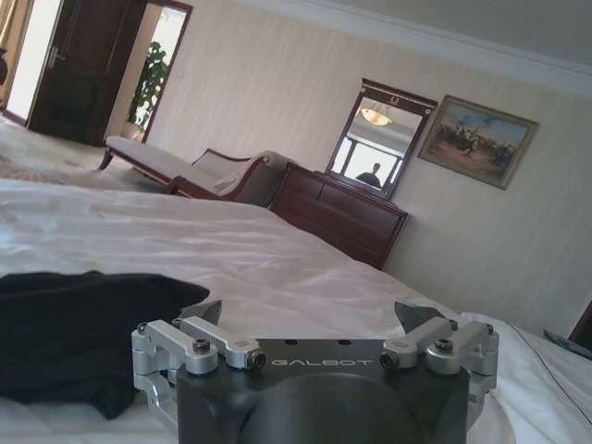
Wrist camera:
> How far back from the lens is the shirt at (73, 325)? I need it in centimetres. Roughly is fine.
41 centimetres
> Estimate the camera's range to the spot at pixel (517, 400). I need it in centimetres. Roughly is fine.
74 centimetres
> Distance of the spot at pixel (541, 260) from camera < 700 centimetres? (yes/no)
yes
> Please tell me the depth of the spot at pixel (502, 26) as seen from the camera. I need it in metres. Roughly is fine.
2.80 metres
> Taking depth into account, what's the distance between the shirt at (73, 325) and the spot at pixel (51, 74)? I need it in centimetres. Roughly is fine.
485 centimetres
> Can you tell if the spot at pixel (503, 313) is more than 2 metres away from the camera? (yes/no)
yes
